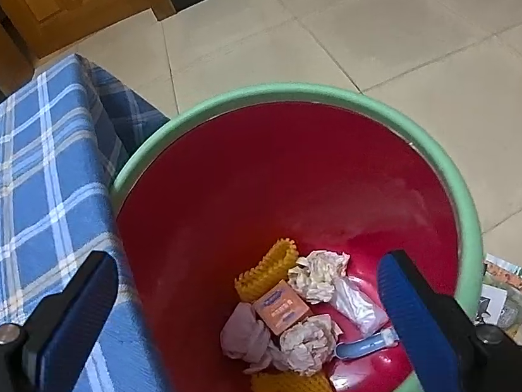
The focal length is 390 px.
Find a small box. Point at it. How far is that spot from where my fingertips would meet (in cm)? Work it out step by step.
Where the fingertips would meet: at (249, 258), depth ≈ 12.9 cm
Small box: at (283, 310), depth ≈ 37.2 cm
Forward = object depth − fingertip depth = 37.2 − 12.9 = 24.3 cm
Right of the fingertips ≈ 3.7 cm
Down from the fingertips ≈ 12.5 cm
Total distance = √(forward² + right² + down²) = √(24.3² + 3.7² + 12.5²) = 27.6 cm
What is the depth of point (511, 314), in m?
0.315
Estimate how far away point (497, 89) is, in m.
0.847
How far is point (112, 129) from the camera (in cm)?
42.8
